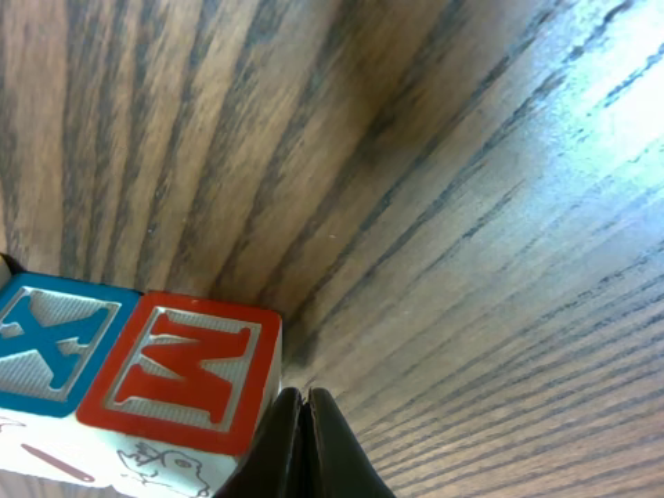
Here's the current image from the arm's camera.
What depth does the camera see the surface at column 224, row 390 at?
Answer:
77 mm
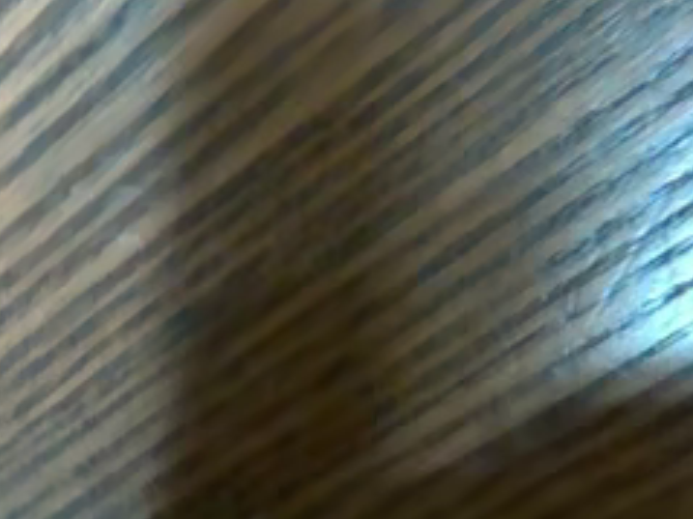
What depth does the camera see the surface at column 592, row 442 at?
Answer:
88 mm
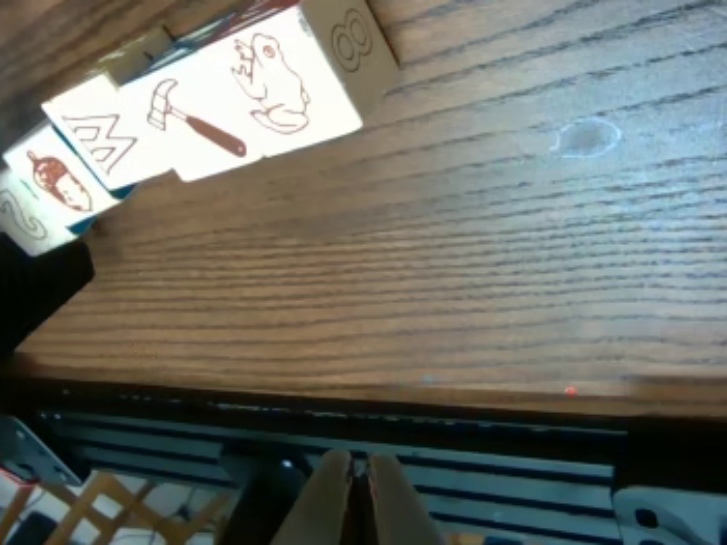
What depth does the camera see the surface at column 705, row 119 at?
Answer:
150 mm
